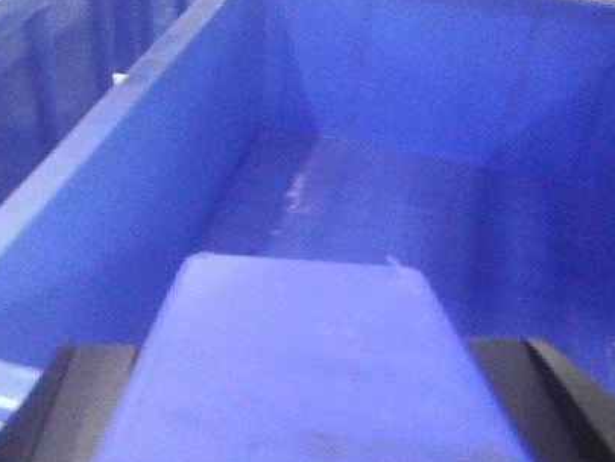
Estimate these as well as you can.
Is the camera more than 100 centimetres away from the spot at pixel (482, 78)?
no
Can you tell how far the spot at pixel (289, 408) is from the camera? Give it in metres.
0.073 metres
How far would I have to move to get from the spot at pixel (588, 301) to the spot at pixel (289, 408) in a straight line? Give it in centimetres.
52.6 centimetres
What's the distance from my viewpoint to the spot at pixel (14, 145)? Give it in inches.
22.3 inches
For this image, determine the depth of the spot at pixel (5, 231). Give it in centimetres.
33.2 centimetres
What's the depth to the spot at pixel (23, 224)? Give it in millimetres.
336 millimetres
